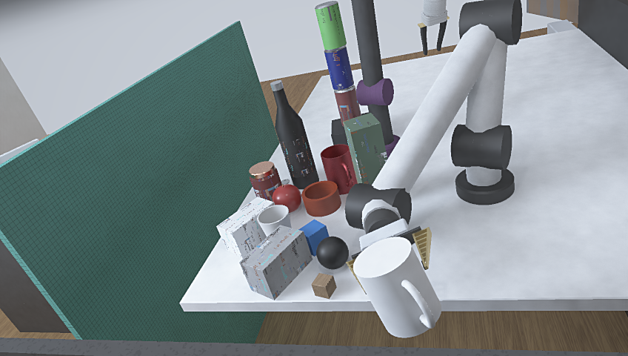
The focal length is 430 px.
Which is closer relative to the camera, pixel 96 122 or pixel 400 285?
pixel 400 285

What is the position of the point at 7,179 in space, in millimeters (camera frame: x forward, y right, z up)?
(934, -666, -2)

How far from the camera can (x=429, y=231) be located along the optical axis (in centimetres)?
70.2

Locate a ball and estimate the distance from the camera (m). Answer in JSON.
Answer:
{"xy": [332, 252], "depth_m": 0.846}

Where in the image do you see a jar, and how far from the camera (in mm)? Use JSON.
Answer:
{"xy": [264, 179], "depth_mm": 1135}

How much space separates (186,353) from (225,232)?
1.860 feet

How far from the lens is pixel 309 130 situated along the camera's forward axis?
5.138 feet

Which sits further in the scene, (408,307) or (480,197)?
(480,197)

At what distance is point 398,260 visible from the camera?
0.58 metres

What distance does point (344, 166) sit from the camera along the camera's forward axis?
3.488ft

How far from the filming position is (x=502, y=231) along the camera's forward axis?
0.85m

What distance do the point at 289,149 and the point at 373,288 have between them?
0.62 meters

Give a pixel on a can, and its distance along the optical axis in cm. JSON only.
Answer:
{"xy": [339, 69], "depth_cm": 124.7}

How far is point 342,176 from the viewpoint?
1100 millimetres

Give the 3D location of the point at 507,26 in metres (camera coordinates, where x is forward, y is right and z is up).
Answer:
(0.845, 0.381, 0.298)

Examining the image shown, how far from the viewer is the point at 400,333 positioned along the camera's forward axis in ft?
1.98

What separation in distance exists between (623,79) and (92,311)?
5.359ft

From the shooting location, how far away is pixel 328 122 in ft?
5.19

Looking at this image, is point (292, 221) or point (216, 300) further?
point (292, 221)

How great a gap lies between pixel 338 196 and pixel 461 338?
968 mm
